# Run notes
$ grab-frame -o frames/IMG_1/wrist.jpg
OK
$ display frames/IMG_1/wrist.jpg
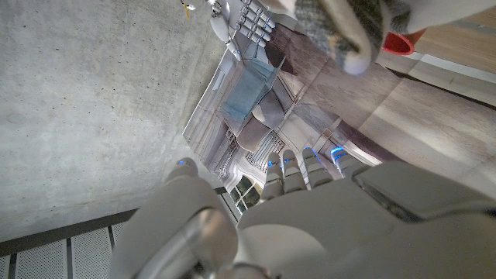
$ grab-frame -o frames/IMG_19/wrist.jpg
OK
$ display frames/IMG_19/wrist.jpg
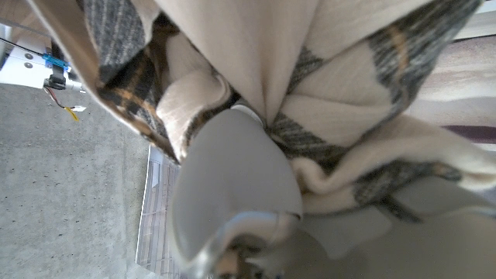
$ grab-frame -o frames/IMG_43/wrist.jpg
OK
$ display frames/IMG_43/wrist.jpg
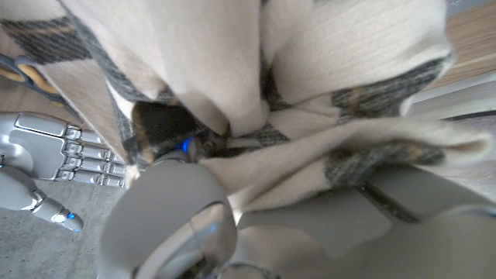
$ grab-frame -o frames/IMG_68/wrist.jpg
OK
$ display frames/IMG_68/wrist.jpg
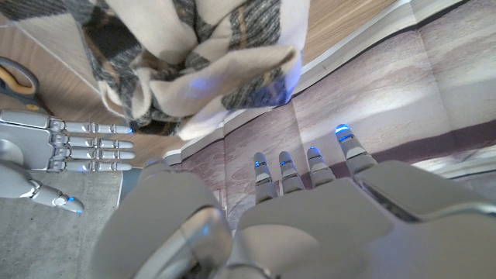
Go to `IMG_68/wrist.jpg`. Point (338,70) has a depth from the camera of 0.339 m.
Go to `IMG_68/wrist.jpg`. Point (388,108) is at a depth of 0.285 m.
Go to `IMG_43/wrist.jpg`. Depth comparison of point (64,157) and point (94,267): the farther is point (94,267).
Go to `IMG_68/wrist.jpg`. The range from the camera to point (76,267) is 0.625 m.
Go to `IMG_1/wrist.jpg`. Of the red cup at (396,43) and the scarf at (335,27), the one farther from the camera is the red cup.
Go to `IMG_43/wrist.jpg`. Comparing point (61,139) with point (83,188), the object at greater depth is point (83,188).
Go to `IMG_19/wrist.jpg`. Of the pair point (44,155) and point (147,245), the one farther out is point (147,245).
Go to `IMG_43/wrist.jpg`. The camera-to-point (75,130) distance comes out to 0.256 m.
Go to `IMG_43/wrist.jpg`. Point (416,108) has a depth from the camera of 0.270 m.
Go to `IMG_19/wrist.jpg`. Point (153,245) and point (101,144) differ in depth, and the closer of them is point (101,144).
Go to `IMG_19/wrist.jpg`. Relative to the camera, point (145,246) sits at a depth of 0.877 m.
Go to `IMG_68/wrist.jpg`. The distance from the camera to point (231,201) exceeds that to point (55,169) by 0.169 m.
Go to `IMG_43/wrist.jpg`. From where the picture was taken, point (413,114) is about 0.270 m away.
